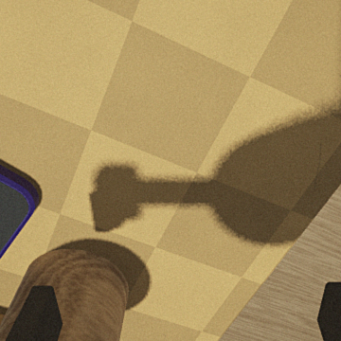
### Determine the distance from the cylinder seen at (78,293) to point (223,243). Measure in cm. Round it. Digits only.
7

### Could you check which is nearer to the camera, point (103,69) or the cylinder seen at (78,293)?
point (103,69)

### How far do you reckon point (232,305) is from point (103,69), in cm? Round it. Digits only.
13

